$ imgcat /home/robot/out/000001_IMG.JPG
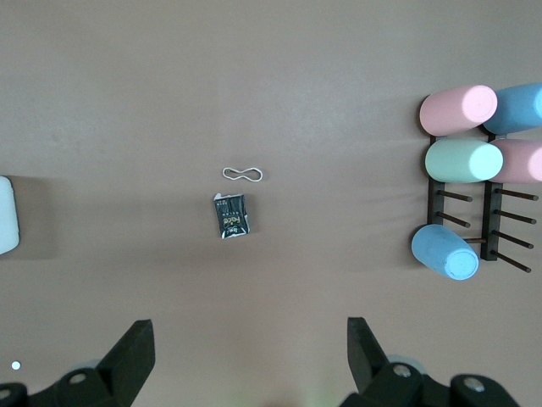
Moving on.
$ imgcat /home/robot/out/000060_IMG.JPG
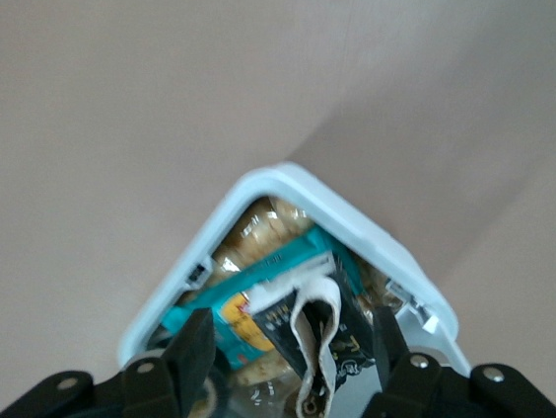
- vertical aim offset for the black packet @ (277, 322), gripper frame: down 1.6cm
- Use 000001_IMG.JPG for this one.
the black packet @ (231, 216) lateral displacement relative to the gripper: left 5.9cm
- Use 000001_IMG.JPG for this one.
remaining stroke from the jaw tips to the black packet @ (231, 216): 42.6cm
